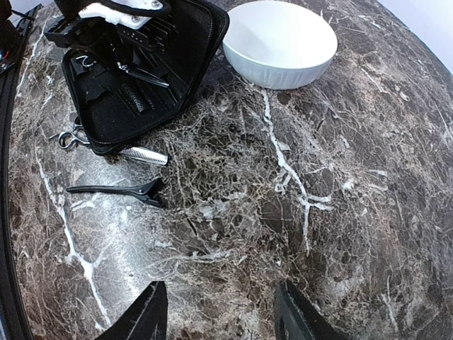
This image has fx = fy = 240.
Q: Relative to the toothed silver blade, which way, right or left in the camera view, is the gripper's sideways misalignment?
A: Right.
Q: Would turning the camera to the right make the toothed silver blade drift toward the edge of the frame?
A: Yes.
